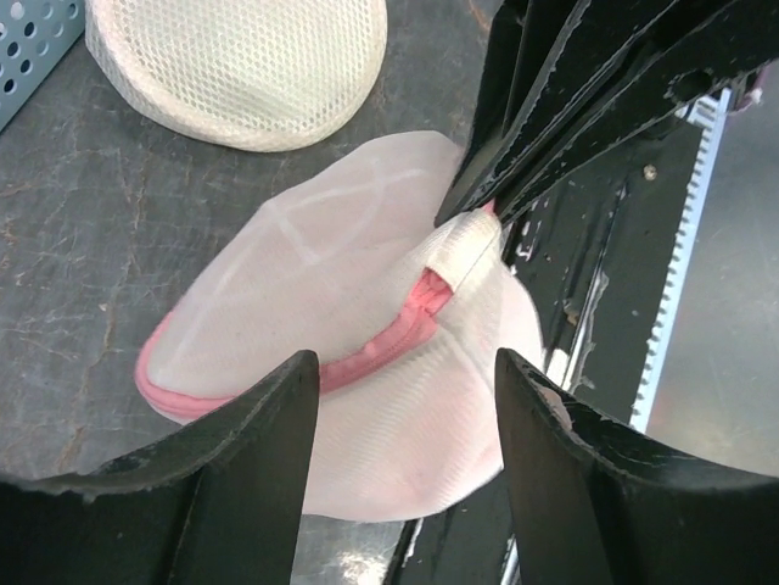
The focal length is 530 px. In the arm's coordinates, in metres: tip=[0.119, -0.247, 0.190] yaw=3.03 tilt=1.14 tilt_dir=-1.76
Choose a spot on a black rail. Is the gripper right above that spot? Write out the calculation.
Black rail: at (617, 244)
Spot straight below the gripper: (401, 362)
Gap right in the image ≈ 0.187 m
Gap up in the image ≈ 0.109 m
Image right, in the arm's axes = (cos(yaw), sin(yaw)) = (cos(3.03), sin(3.03)) = (-0.994, 0.111)
Image up, in the arm's axes = (-sin(yaw), cos(yaw)) = (-0.111, -0.994)
Move = gap right · image right + gap up · image up = 0.187 · (-0.994, 0.111) + 0.109 · (-0.111, -0.994) = (-0.198, -0.088) m
New position = tip + move = (0.119, -0.247) + (-0.198, -0.088) = (-0.079, -0.335) m
Length of the move = √((-0.198)² + (-0.088)²) = 0.217 m
Lined up (within 0.02 m)? 0.217 ≥ 0.02, so no
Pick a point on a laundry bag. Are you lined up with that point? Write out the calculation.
Laundry bag: at (290, 280)
Spot straight below the gripper: (401, 362)
Gap right in the image ≈ -0.035 m
Gap up in the image ≈ 0.030 m
Image right, in the arm's axes = (cos(yaw), sin(yaw)) = (cos(3.03), sin(3.03)) = (-0.994, 0.111)
Image up, in the arm's axes = (-sin(yaw), cos(yaw)) = (-0.111, -0.994)
Move = gap right · image right + gap up · image up = -0.035 · (-0.994, 0.111) + 0.030 · (-0.111, -0.994) = (0.031, -0.034) m
New position = tip + move = (0.119, -0.247) + (0.031, -0.034) = (0.150, -0.281) m
Length of the move = √(0.031² + (-0.034)²) = 0.046 m
Lined up (within 0.02 m)? 0.046 ≥ 0.02, so no
